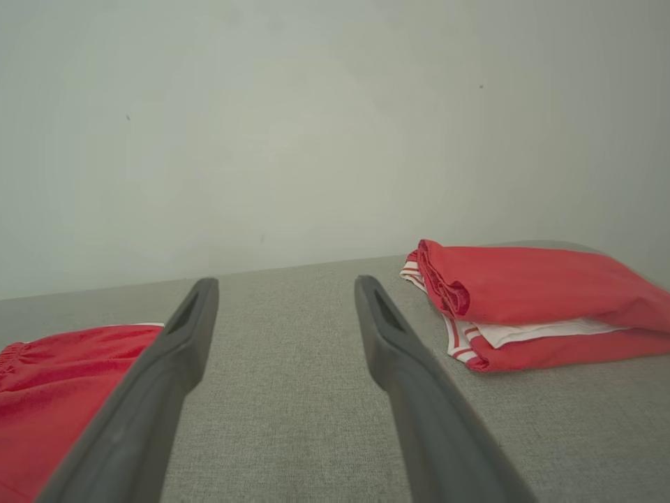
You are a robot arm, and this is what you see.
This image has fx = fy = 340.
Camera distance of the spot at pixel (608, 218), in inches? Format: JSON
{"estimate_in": 25}

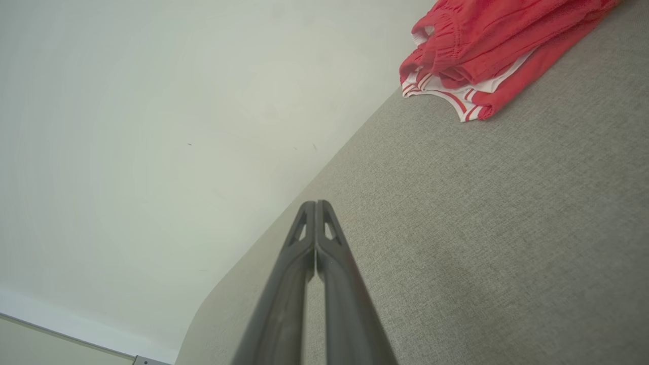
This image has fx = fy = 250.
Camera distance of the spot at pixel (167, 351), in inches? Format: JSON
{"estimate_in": 41}

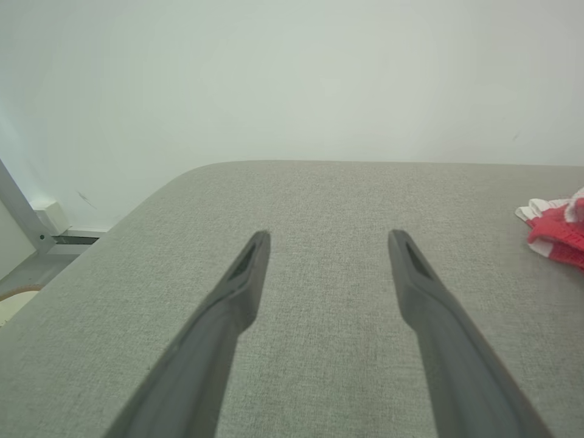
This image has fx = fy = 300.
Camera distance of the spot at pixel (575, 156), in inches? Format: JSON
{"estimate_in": 21}

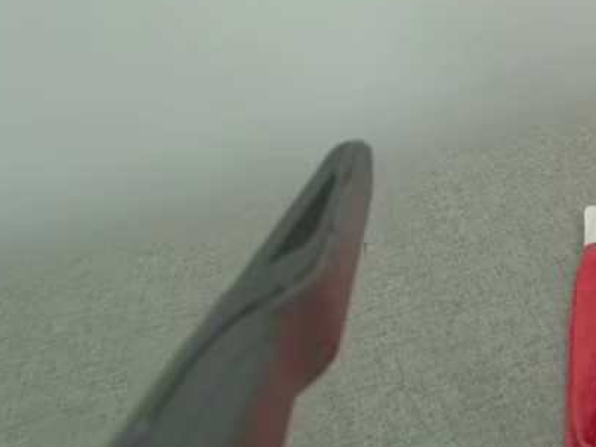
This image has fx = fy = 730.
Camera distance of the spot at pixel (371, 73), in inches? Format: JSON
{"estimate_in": 17}

